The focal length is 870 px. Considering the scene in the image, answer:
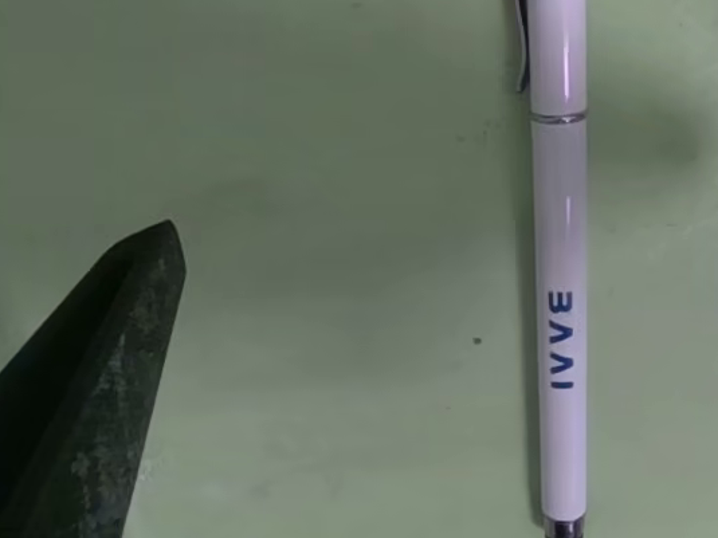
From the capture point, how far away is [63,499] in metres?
0.083

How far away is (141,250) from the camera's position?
0.378 ft

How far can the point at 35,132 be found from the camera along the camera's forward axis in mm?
153

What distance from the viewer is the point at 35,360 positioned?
0.309 feet

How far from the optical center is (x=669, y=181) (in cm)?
14.8

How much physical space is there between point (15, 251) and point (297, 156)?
0.055 m

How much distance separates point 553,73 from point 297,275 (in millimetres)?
58

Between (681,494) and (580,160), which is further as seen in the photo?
(681,494)

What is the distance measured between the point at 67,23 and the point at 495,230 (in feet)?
0.260

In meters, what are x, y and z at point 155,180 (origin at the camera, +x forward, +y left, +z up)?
(0.155, 0.035, 0.015)

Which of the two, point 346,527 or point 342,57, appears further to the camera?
point 346,527

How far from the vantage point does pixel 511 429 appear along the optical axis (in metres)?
0.170

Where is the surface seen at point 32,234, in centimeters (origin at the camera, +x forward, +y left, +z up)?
(16.1, 5.8, 0.6)

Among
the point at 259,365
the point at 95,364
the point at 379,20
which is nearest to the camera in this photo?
the point at 95,364

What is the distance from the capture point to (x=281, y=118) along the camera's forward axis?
0.149 m

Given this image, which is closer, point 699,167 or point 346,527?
point 699,167

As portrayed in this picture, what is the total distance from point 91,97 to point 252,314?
0.047m

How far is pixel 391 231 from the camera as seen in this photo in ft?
0.510

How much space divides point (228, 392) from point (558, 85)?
0.085 metres

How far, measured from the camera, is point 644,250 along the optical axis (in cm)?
15.3

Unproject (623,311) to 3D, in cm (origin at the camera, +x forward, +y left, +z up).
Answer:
(15.8, -5.0, -0.8)

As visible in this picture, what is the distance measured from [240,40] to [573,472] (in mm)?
101

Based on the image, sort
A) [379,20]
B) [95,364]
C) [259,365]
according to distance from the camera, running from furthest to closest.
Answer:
1. [259,365]
2. [379,20]
3. [95,364]
